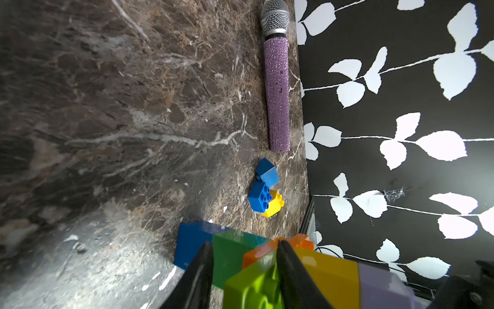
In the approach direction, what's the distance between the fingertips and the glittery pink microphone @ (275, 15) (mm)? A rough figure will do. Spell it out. Two hundred seventy-six millimetres.
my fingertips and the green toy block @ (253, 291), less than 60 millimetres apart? Yes.
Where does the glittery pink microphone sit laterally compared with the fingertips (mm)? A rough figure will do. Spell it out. Fifty-three millimetres to the right.
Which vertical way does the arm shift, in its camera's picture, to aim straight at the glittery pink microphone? Up.
